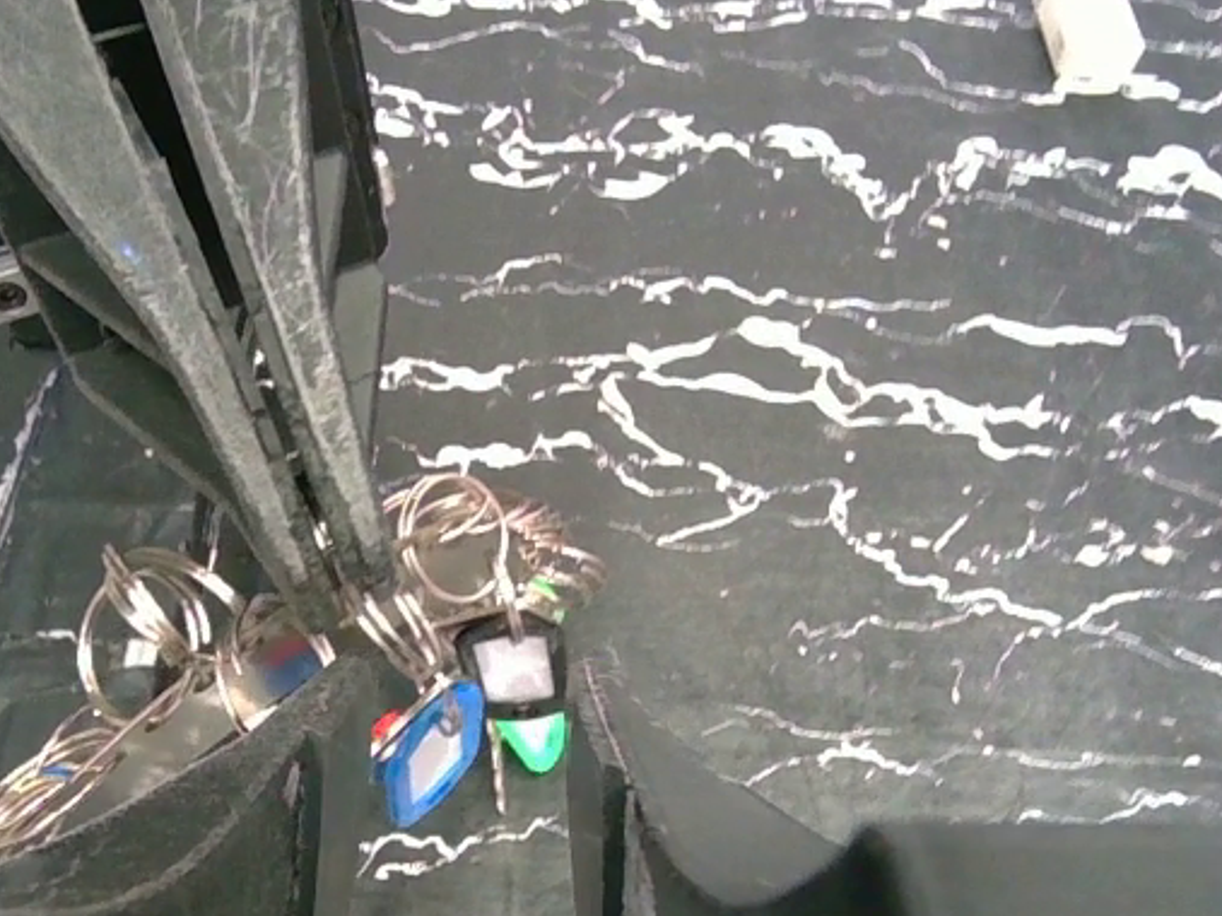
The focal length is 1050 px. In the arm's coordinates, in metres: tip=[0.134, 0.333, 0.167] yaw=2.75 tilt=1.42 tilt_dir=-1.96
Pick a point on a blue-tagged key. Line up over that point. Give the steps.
Blue-tagged key: pixel (449, 743)
Going straight down, the gripper lands at: (462, 679)
Offset right in the image ≈ -0.002 m
Offset up in the image ≈ -0.009 m
Image right, in the arm's axes = (cos(yaw), sin(yaw)) = (cos(2.75), sin(2.75)) = (-0.924, 0.382)
Image up, in the arm's axes = (-sin(yaw), cos(yaw)) = (-0.382, -0.924)
Move = offset right · image right + offset up · image up = -0.002 · (-0.924, 0.382) + (-0.009) · (-0.382, -0.924) = (0.005, 0.008) m
Goal = tip + move = (0.134, 0.333) + (0.005, 0.008) = (0.139, 0.341) m
Length of the move = √(0.005² + 0.008²) = 0.009 m
Lined up already (within 0.02 m)? 0.009 < 0.02, so yes
